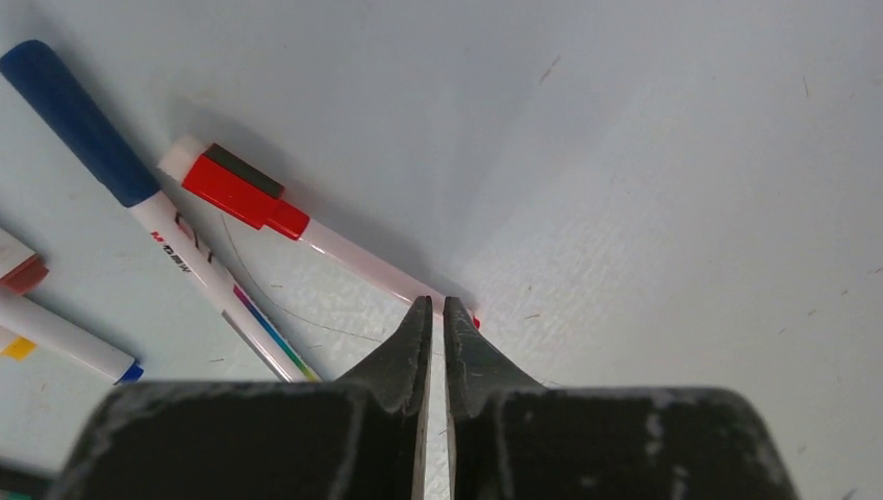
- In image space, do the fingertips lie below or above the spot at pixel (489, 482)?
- above
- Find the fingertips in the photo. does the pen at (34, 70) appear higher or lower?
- higher
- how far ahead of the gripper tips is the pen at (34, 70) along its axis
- 1.9 cm
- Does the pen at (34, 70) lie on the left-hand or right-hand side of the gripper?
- left
